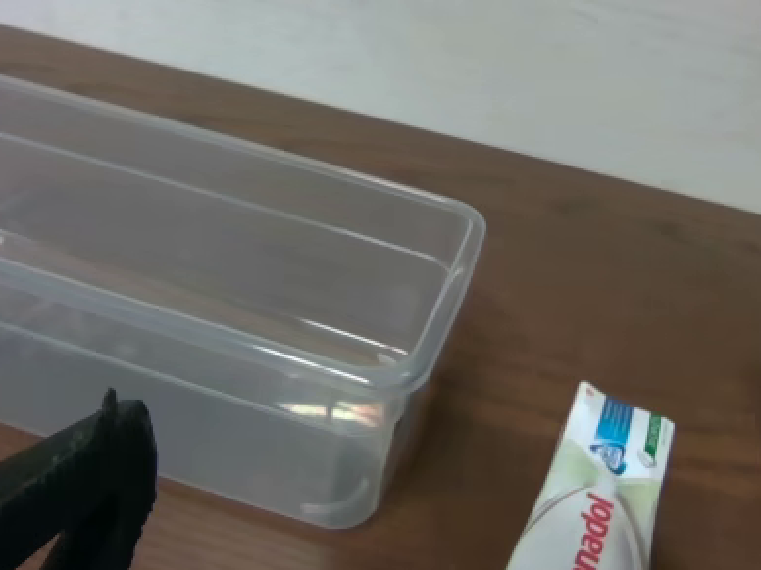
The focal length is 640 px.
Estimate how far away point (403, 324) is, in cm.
35.3
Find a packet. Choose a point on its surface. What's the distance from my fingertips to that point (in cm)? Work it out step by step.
Where the fingertips would meet: at (465, 458), depth ≈ 9.5 cm
Packet: at (583, 541), depth ≈ 24.4 cm
Forward = object depth − fingertip depth = 24.4 − 9.5 = 14.9 cm
Right of the fingertips ≈ 4.5 cm
Down from the fingertips ≈ 8.8 cm
Distance = √(forward² + right² + down²) = √(14.9² + 4.5² + 8.8²) = 17.9 cm
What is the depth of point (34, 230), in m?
0.372
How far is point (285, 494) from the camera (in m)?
0.256
